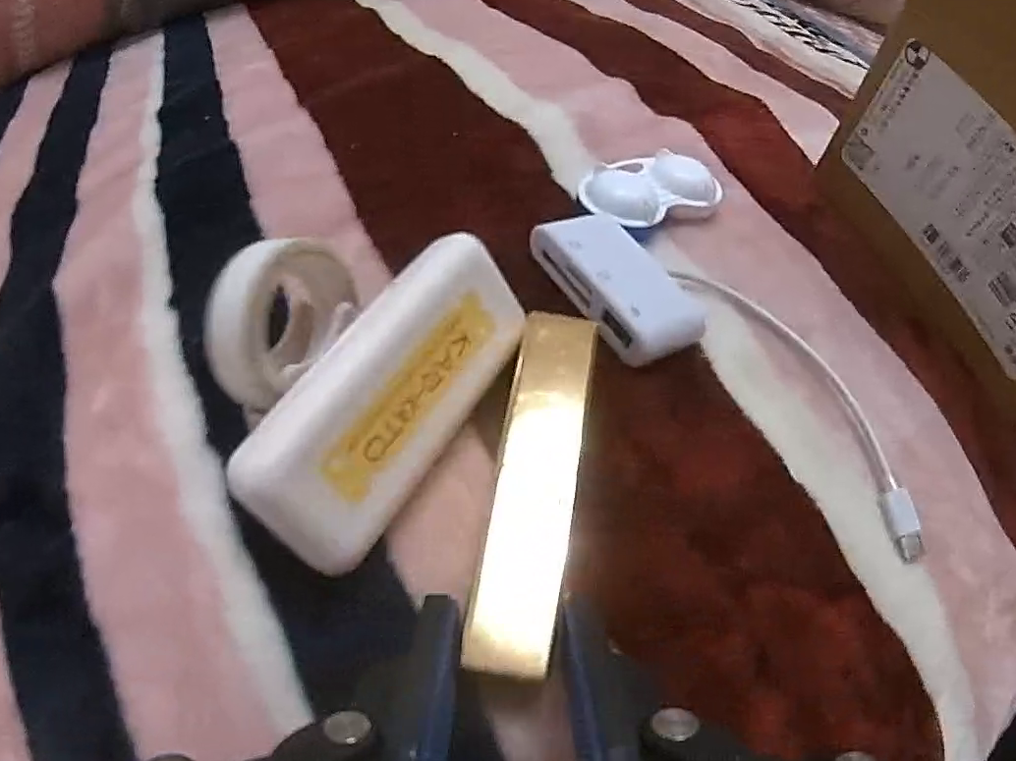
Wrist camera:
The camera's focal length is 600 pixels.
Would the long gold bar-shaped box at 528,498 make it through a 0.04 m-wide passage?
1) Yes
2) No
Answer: 1
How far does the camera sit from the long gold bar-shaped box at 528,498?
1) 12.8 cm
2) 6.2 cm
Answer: 1
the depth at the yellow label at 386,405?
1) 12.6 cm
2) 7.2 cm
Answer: 1
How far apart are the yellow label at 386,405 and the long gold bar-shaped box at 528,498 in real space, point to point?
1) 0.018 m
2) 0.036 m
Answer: 2
